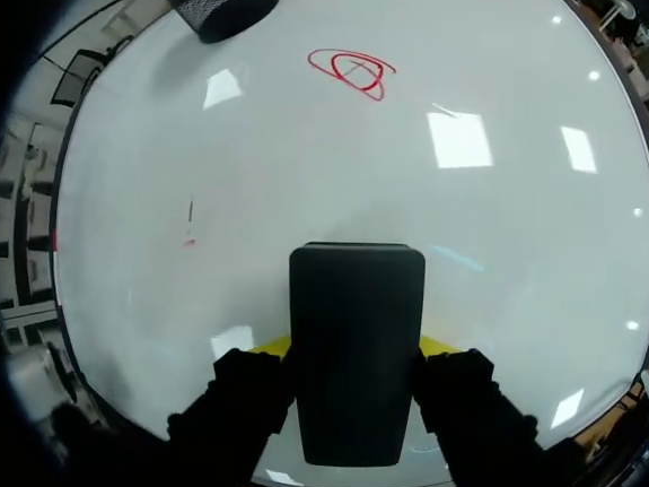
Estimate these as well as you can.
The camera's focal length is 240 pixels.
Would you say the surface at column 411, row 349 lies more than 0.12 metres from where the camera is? No
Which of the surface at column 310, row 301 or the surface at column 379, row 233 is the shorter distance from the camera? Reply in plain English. Going with the surface at column 310, row 301.
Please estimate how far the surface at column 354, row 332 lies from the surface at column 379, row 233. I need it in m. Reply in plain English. I'd say 0.048 metres.
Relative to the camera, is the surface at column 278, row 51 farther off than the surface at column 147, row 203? No
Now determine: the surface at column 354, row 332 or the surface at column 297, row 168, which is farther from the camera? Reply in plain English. I'd go with the surface at column 297, row 168.
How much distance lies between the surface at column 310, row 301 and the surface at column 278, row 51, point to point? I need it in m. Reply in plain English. Estimated: 0.158 metres.
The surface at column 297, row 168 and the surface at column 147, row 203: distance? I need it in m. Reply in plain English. Estimated: 0.123 metres.
